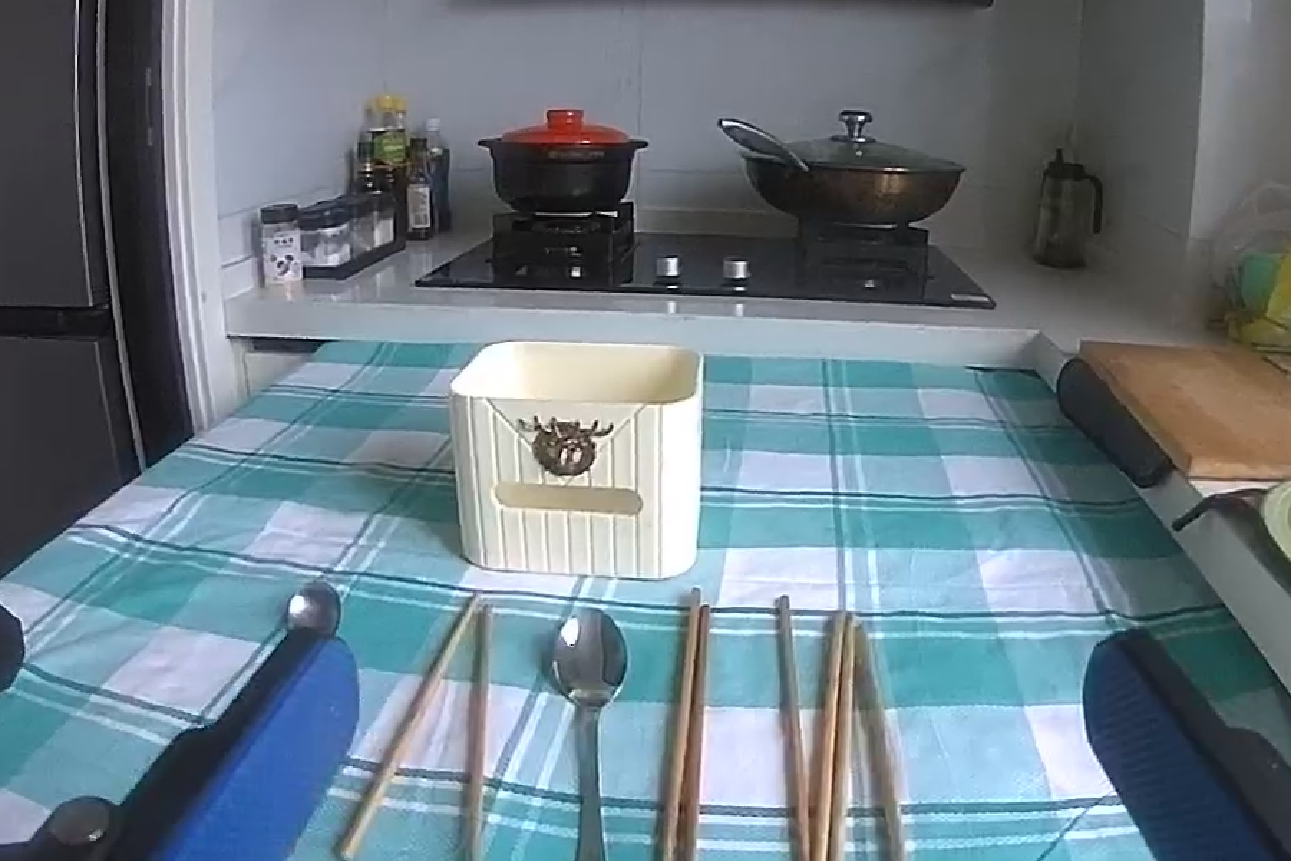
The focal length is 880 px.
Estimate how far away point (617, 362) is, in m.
0.656
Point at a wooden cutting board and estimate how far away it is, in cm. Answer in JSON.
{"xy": [1221, 409], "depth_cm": 67.2}
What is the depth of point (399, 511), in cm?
64.9
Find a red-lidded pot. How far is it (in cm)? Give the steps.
Position in the image: (568, 164)
Edge pixels: (492, 161), (631, 161)
Span in pixels = 631 − 492 = 139 px
Physical span ≈ 20.4 cm
Depth = focal length × physical span / span in pixels = 880 × 20.4 / 139 = 129.2 cm
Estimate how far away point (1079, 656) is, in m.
0.487
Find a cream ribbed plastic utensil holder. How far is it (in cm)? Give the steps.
Position in the image: (575, 442)
Edge pixels: (453, 456), (698, 464)
Span in pixels = √((698 − 453)² + (464 − 456)²) = 245 px
Physical span ≈ 15.9 cm
Depth = focal length × physical span / span in pixels = 880 × 15.9 / 245 = 57.1 cm
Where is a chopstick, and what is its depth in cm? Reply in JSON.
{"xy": [472, 604], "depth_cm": 53.1}
